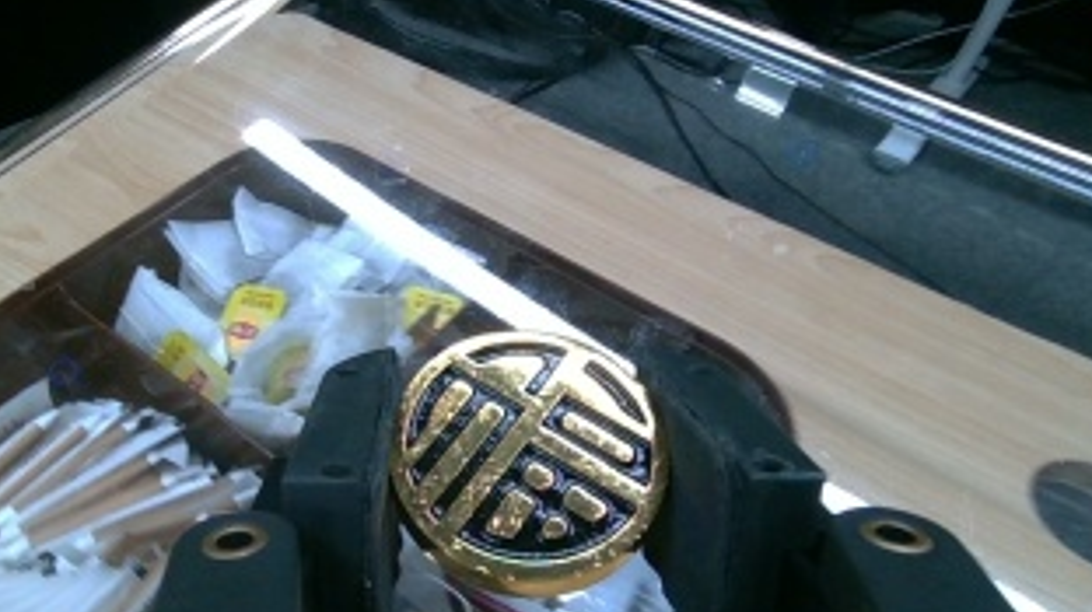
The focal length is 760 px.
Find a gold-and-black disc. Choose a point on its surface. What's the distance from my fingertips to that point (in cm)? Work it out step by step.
Where the fingertips would meet: at (510, 397), depth: about 11.2 cm
Gold-and-black disc: at (530, 463), depth: about 8.8 cm
Forward = object depth - fingertip depth = 8.8 - 11.2 = -2.4 cm
Right of the fingertips: about 0.0 cm
Down from the fingertips: about 0.6 cm
Straight-line distance = sqrt(forward^2 + right^2 + down^2) = sqrt((-2.4)^2 + 0.0^2 + 0.6^2) = 2.5 cm
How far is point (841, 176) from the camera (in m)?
1.474
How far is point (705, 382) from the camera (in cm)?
9.1
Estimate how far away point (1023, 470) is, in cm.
30.9
